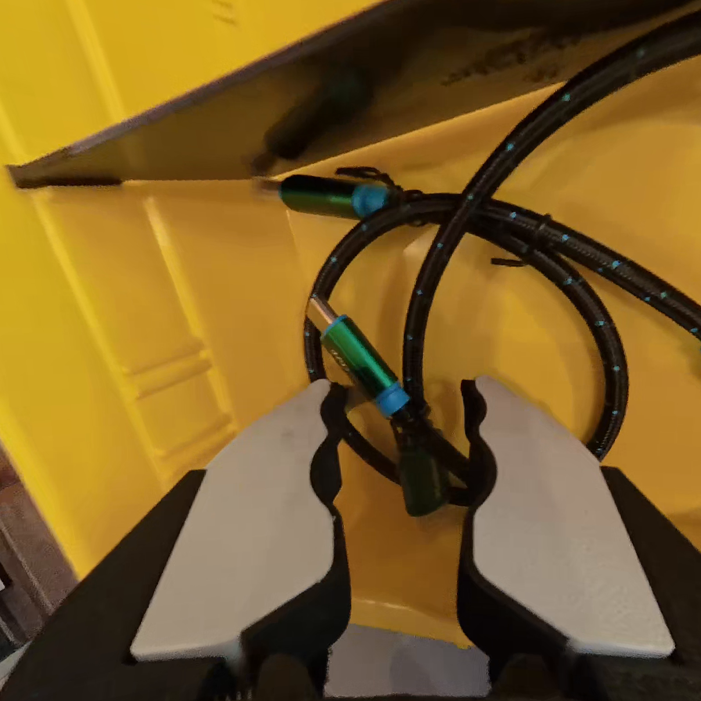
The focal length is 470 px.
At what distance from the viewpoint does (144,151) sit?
0.11m

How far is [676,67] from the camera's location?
111 mm

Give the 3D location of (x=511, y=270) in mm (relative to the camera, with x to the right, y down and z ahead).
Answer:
(50, -23, 142)

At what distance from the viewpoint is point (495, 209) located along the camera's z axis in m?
0.12

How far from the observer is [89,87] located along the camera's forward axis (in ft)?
0.44

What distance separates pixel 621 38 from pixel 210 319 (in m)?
0.12

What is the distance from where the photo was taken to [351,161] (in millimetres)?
156

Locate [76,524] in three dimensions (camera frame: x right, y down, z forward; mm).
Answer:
(-60, 40, 108)

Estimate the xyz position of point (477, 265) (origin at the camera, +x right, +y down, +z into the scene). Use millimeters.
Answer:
(41, -25, 147)

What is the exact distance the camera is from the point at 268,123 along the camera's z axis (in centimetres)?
10.2

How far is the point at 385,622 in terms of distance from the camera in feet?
0.47

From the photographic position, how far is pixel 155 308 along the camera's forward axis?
13.2 centimetres

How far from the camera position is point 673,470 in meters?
0.13
